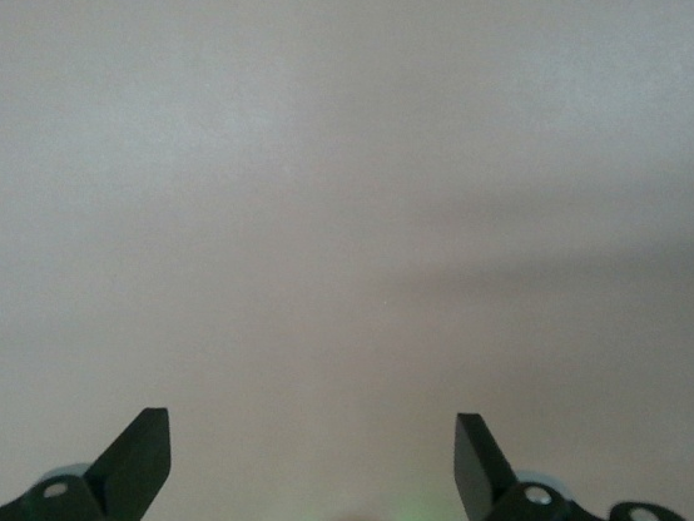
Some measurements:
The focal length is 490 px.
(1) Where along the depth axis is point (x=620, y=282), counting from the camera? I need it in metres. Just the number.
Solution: 0.627
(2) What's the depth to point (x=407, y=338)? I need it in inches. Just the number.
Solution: 25.4
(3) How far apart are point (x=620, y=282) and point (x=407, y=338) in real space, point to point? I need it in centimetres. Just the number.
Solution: 28.5
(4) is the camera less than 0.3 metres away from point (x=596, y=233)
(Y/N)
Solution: N.
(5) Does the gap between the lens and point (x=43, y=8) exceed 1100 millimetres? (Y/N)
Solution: N.
